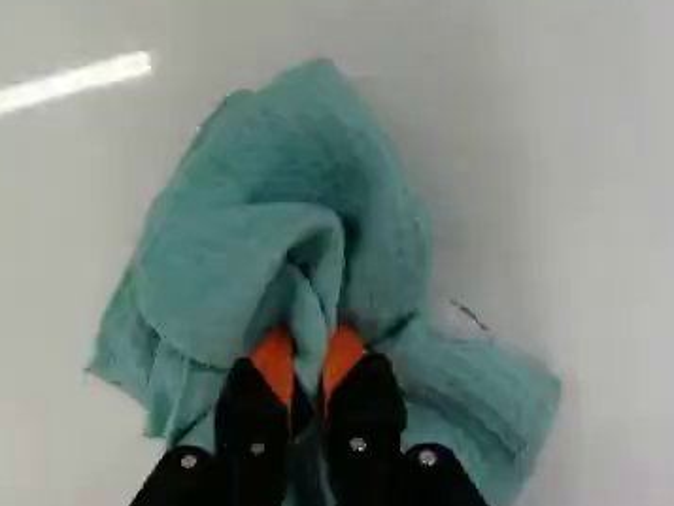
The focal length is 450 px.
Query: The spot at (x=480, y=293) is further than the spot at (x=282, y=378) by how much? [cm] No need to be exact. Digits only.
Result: 7
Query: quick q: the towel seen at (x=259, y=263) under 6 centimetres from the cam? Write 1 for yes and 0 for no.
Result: 0
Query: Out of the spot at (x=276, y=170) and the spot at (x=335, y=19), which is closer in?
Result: spot at (x=276, y=170)
